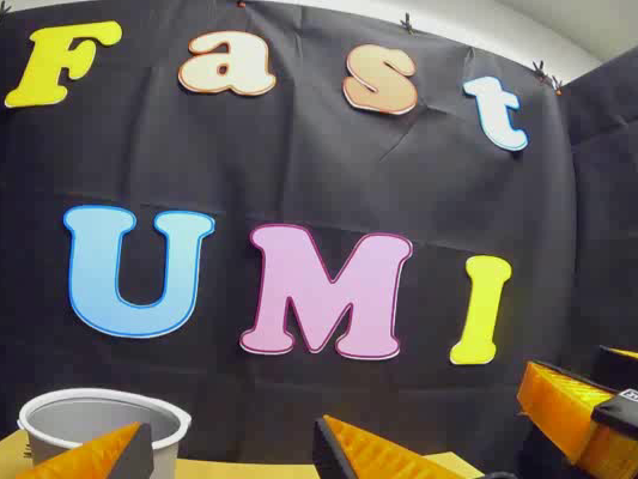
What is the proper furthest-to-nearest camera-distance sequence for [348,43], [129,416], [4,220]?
[348,43]
[4,220]
[129,416]

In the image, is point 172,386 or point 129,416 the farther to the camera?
point 172,386

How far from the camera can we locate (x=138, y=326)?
2.253 feet

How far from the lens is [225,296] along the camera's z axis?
2.426 feet

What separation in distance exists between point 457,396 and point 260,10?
4.189 feet

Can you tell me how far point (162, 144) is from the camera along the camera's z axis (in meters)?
0.78

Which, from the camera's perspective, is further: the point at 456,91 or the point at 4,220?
the point at 456,91

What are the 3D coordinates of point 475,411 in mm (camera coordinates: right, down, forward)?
(429, 471, 833)

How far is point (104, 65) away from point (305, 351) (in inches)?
36.67

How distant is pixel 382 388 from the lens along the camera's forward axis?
2.545 feet

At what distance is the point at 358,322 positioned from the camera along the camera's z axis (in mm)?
779

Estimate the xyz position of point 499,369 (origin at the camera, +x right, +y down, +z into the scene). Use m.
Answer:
(0.487, 0.356, 0.863)

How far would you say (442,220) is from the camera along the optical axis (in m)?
0.87

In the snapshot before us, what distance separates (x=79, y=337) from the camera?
2.152 ft

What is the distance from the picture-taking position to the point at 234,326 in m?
0.73

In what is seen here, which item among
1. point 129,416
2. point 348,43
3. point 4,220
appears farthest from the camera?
point 348,43

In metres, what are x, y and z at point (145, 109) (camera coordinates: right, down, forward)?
(-0.387, -0.357, 0.785)

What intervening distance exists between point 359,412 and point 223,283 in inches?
17.21

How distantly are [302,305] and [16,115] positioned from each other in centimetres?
88.4

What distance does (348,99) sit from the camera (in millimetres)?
931

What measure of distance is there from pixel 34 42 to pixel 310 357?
1236 mm

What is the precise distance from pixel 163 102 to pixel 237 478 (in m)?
0.96
